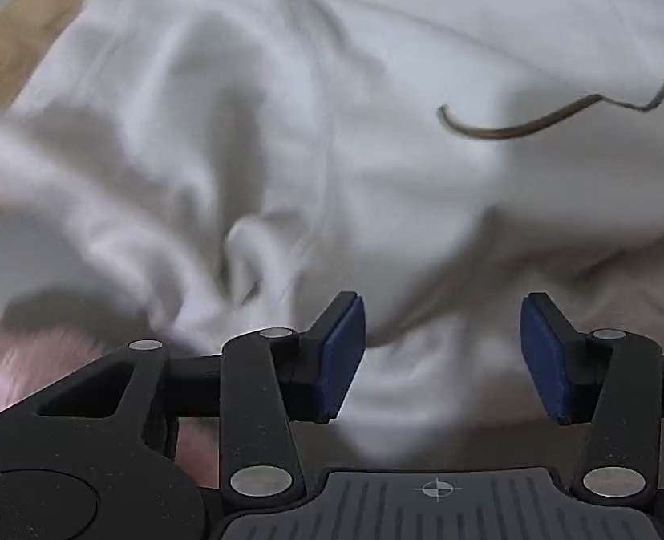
Operator: Compared with the point at (x=232, y=272), is the point at (x=661, y=93) closer to the camera? Write 1 for yes and 0 for no.
Robot: 0
Operator: Please tell me the depth of the point at (x=241, y=375) as seen from the camera. Give it in cm. Just the number.
Robot: 9.4
Operator: closest to cam between the point at (x=573, y=379) and the point at (x=375, y=447)?
Robot: point at (x=573, y=379)
Operator: what depth is the point at (x=242, y=127) at
Give it in cm. Just the number.
Robot: 22.1
